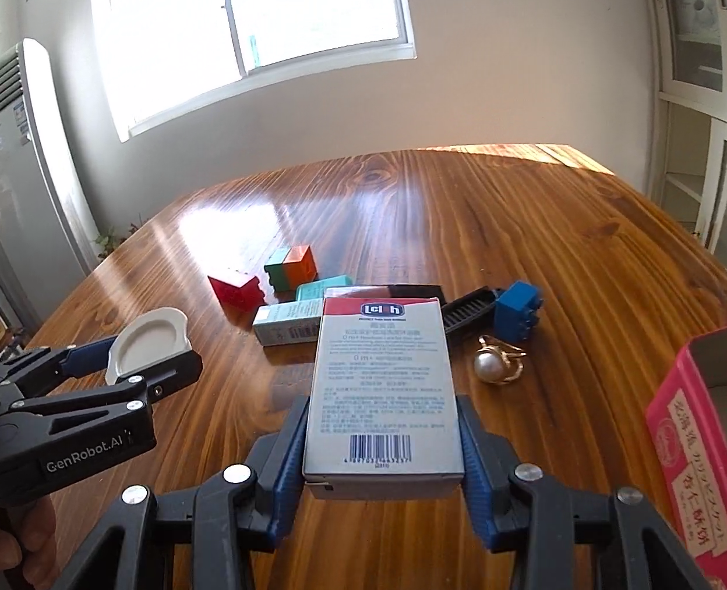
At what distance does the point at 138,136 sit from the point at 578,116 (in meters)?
1.840

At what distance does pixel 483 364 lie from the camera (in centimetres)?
20.6

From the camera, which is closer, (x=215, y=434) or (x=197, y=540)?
(x=197, y=540)

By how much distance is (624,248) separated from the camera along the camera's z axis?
310 mm

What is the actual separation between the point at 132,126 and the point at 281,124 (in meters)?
0.815

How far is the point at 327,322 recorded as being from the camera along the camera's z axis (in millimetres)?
128

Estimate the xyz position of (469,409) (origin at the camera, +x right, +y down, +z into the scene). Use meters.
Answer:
(0.032, 0.035, 0.101)

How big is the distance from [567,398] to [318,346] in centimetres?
16.3

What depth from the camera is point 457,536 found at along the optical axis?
0.140 m

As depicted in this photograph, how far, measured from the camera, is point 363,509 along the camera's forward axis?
16.1 cm

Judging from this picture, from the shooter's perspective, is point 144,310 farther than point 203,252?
No

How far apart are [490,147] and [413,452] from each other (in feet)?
2.446

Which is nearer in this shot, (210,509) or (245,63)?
(210,509)

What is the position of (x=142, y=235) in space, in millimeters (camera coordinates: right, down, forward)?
(-464, -129, 642)

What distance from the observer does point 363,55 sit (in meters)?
1.090

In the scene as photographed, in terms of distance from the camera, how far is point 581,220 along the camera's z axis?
1.221ft

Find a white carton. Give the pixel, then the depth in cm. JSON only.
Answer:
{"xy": [381, 381], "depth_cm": 11.0}

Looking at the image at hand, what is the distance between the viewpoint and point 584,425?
17.1cm
